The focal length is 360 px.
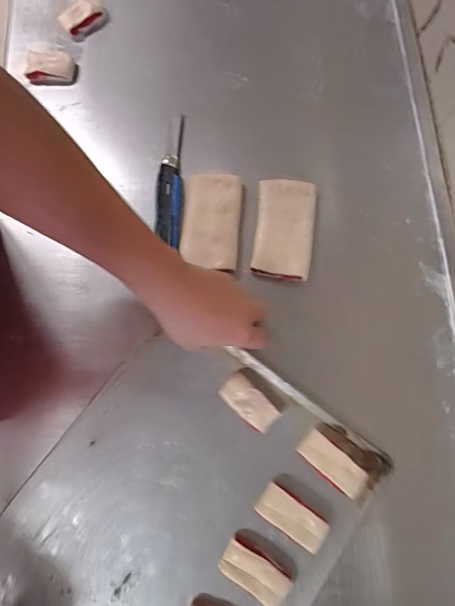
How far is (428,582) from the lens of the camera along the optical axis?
0.416 metres

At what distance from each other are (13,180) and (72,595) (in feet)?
1.410

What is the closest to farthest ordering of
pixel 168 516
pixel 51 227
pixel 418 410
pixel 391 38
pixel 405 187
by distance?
pixel 51 227, pixel 168 516, pixel 418 410, pixel 405 187, pixel 391 38

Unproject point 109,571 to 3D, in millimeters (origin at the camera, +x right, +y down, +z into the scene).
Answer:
(-130, 296, 402)

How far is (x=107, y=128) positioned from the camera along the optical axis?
53.6 centimetres

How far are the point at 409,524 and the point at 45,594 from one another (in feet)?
1.366

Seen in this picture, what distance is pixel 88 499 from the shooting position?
415 mm

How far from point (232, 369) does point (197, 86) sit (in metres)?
0.437

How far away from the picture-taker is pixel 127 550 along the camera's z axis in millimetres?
406

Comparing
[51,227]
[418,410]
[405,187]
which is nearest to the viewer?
[51,227]

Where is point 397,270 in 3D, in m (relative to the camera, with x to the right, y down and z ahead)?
(0.229, -0.044, 0.491)

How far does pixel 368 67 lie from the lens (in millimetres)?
562

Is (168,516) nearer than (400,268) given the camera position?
Yes

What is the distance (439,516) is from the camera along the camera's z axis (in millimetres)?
428

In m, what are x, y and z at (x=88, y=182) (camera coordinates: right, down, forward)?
(-0.120, -0.104, 0.315)

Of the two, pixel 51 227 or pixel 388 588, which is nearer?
pixel 51 227

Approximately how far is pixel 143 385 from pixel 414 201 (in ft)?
1.453

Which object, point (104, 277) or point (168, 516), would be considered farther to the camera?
point (104, 277)

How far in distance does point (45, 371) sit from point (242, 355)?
24.7 cm

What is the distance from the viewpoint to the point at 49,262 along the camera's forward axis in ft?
1.591

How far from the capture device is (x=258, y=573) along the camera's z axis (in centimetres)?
38.9

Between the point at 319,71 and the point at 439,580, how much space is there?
69.4cm

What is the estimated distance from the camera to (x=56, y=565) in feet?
1.320
